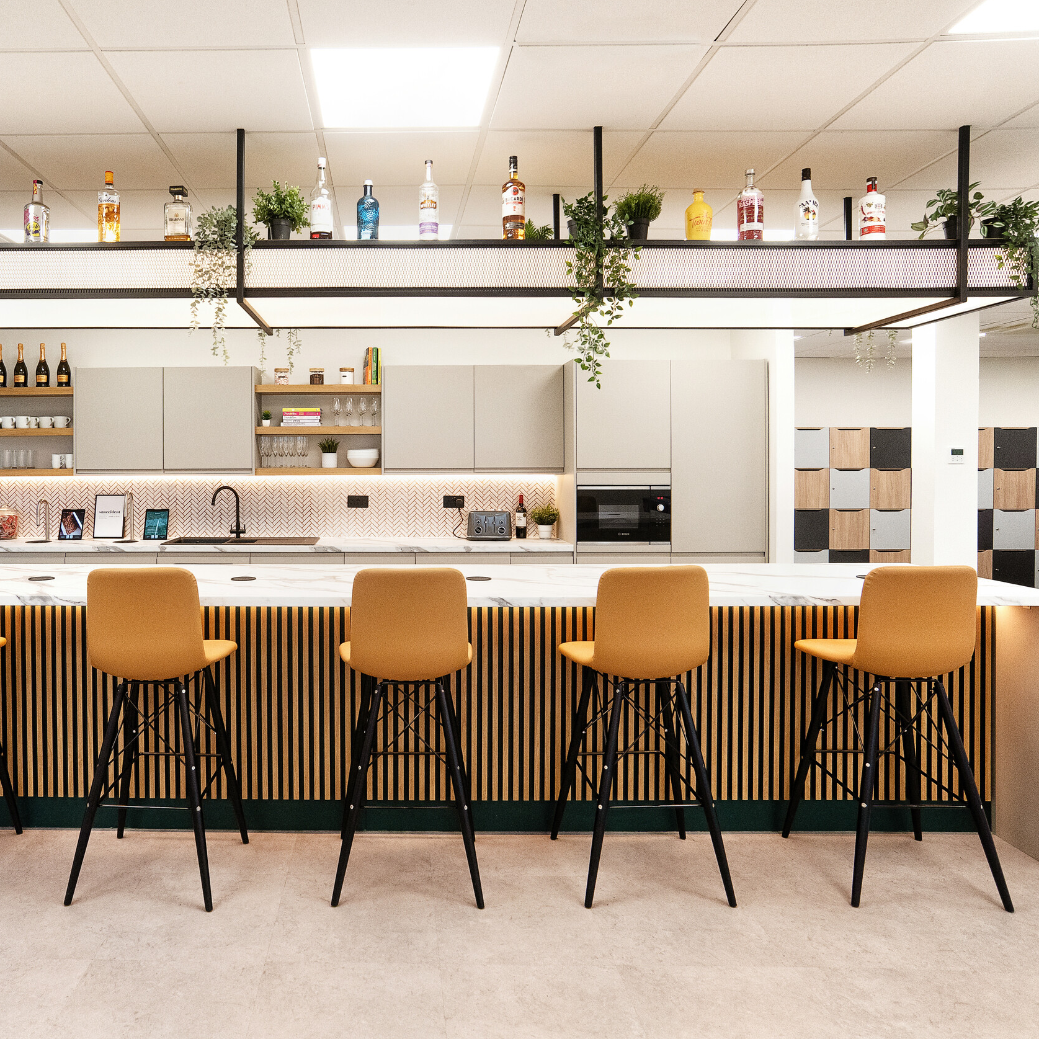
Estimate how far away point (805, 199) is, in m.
3.312
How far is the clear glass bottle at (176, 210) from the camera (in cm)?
327.9
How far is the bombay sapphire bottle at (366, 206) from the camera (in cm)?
329.1
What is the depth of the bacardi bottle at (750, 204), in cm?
328.1
